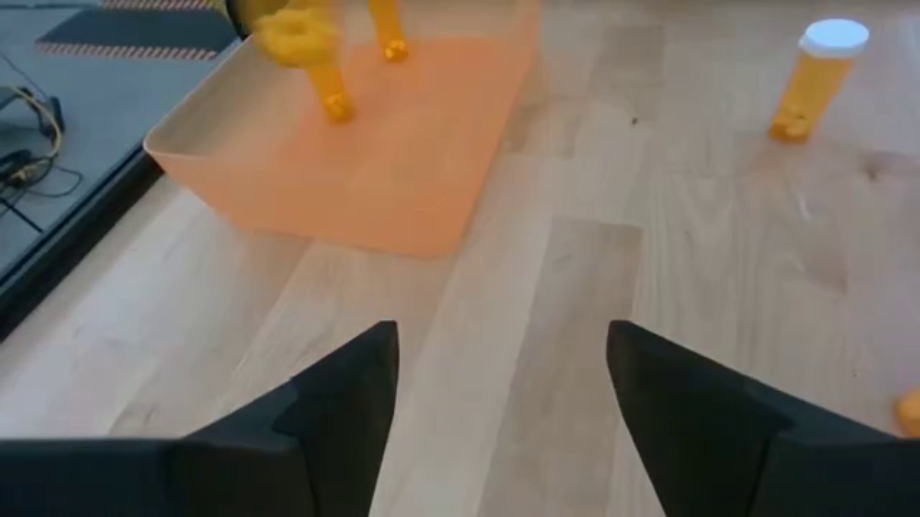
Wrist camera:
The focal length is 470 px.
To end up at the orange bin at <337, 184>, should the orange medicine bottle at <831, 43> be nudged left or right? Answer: left
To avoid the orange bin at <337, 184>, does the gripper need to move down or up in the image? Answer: down
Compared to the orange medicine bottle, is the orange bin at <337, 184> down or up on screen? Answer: down
